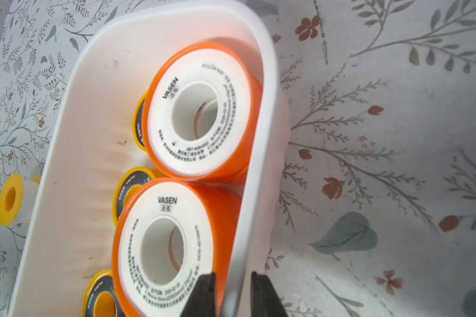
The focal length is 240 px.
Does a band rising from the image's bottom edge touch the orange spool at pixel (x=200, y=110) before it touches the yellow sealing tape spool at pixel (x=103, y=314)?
no
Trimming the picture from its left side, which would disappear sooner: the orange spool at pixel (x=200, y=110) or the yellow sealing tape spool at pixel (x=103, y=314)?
the yellow sealing tape spool
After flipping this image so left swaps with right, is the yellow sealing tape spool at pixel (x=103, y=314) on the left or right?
right
